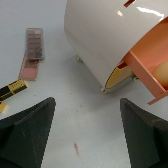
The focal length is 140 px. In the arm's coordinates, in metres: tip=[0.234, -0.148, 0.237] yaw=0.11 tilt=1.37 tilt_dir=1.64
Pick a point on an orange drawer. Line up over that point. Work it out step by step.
Orange drawer: at (164, 38)
Going straight down, the gripper lands at: (74, 132)
Error right in the picture ~ 0.162 m
Error up in the picture ~ 0.158 m
Picture right, in the arm's axes = (cos(yaw), sin(yaw)) = (cos(0.11), sin(0.11)) = (0.994, 0.110)
Picture up, in the arm's axes = (-sin(yaw), cos(yaw)) = (-0.110, 0.994)
Move = error right * picture right + error up * picture up = 0.162 * (0.994, 0.110) + 0.158 * (-0.110, 0.994) = (0.144, 0.175) m
New position = tip + move = (0.234, -0.148) + (0.144, 0.175) = (0.378, 0.027) m
Length of the move = sqrt(0.144**2 + 0.175**2) = 0.227 m
Already lined up (within 0.02 m)? 0.227 >= 0.02, so no
